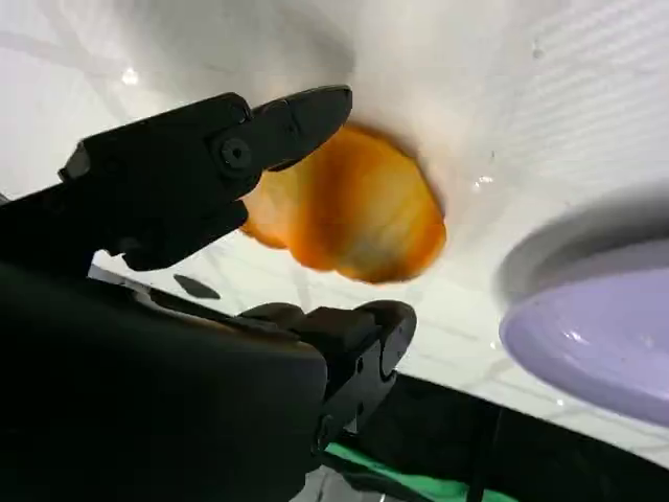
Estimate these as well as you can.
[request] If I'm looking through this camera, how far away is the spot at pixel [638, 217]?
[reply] approximately 148 mm
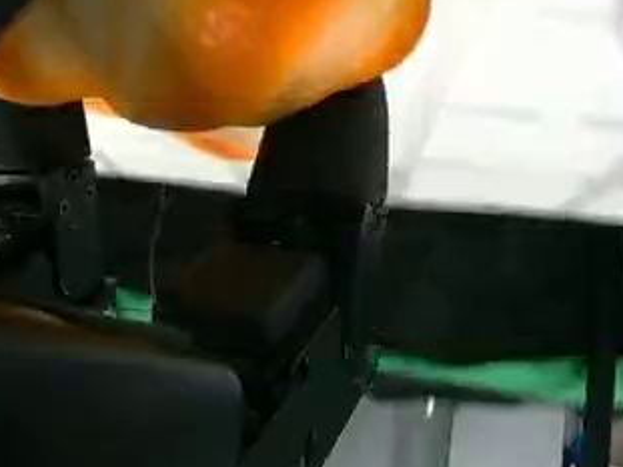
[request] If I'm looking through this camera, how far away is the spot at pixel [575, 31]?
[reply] approximately 206 mm
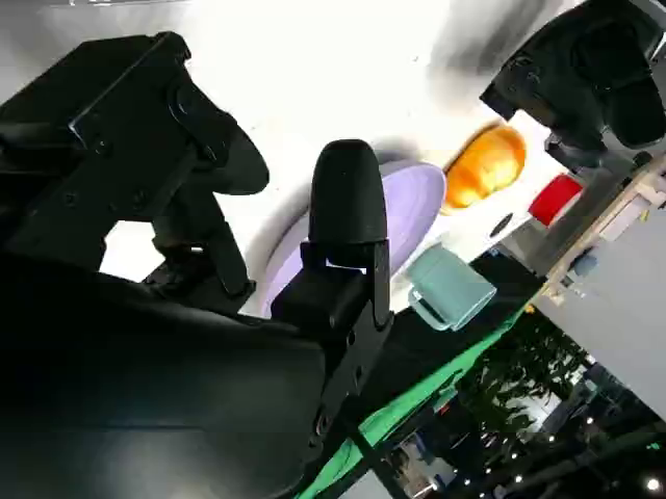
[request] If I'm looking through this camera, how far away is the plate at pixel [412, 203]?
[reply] approximately 380 mm
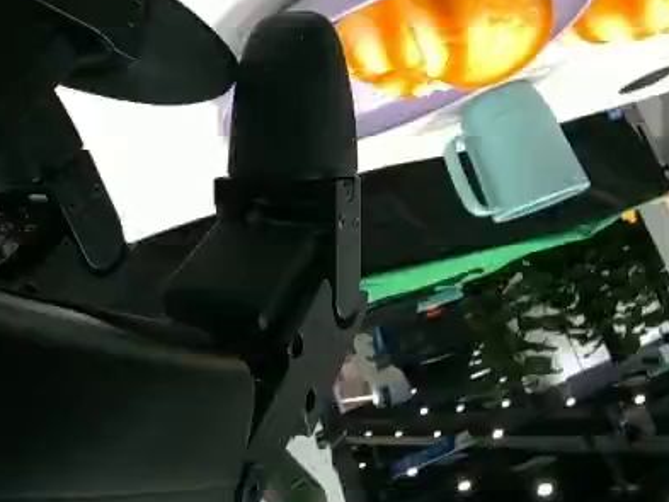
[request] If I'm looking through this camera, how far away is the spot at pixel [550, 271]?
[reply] approximately 3955 mm
